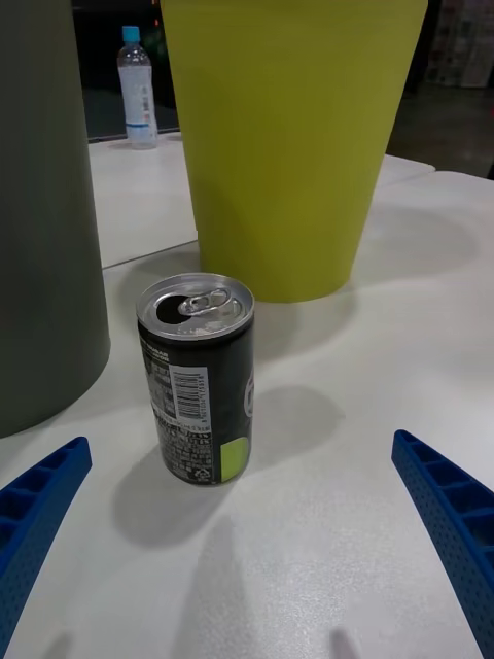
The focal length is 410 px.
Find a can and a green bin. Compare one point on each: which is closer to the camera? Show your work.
Can: pixel (197, 390), depth ~ 17.6 cm
Green bin: pixel (289, 135), depth ~ 27.7 cm
Depths: 17.6 < 27.7
Closer: can
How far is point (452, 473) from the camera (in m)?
0.121
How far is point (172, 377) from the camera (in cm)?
17.3
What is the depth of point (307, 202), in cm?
31.1
